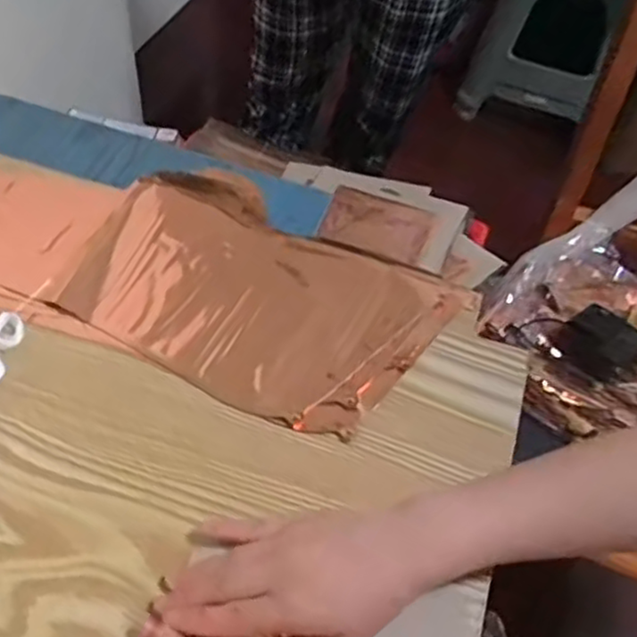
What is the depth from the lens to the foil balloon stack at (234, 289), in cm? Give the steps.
Edge pixels: (101, 224), (401, 376)
Actual size across the view: about 26.1 cm
Apparent size = sqrt((401 - 101)^2 + (376 - 224)^2) = 336 px
Focal length: about 710 px
Distance from the camera = focal length * actual size / apparent size = 710 * 26.1 / 336 = 55.2 cm
